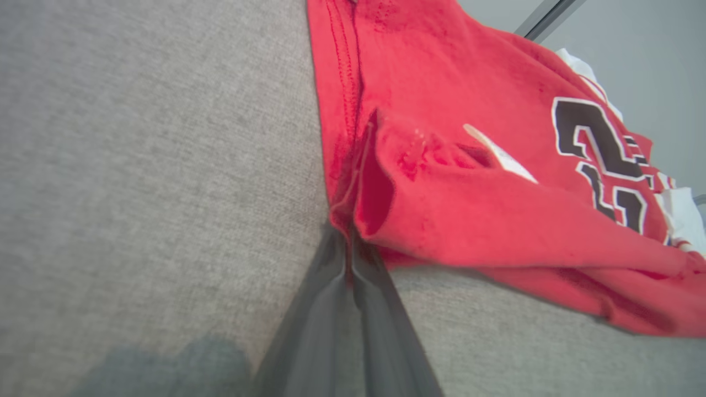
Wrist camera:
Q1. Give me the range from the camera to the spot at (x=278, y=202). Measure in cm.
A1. around 8.8 cm

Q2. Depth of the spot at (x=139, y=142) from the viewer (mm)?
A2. around 76 mm

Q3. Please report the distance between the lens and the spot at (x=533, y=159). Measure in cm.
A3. around 15.8 cm

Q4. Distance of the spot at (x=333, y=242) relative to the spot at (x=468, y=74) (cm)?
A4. around 14.1 cm

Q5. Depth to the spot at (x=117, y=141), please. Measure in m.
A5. around 0.074 m

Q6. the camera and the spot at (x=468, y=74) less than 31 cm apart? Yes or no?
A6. yes

